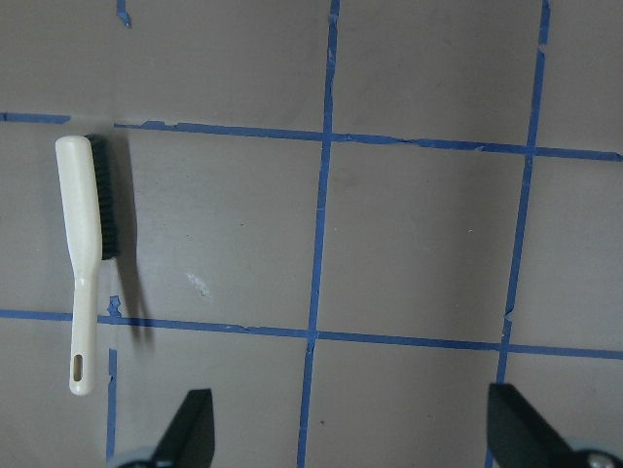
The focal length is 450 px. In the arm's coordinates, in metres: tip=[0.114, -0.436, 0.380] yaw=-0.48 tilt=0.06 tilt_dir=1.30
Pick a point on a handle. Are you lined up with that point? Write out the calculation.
Handle: at (85, 294)
Spot straight below the gripper: (328, 265)
Error right in the picture ≈ -0.267 m
Error up in the picture ≈ -0.020 m
Picture right, in the arm's axes = (cos(yaw), sin(yaw)) = (cos(-0.48), sin(-0.48)) = (0.887, -0.462)
Picture up, in the arm's axes = (-sin(yaw), cos(yaw)) = (0.462, 0.887)
Move = error right × picture right + error up × picture up = -0.267 × (0.887, -0.462) + (-0.020) × (0.462, 0.887) = (-0.246, 0.106) m
New position = tip + move = (0.114, -0.436) + (-0.246, 0.106) = (-0.132, -0.330) m
Distance to move = √((-0.246)² + 0.106²) = 0.268 m
Lined up (within 0.02 m)? 0.268 ≥ 0.02, so no
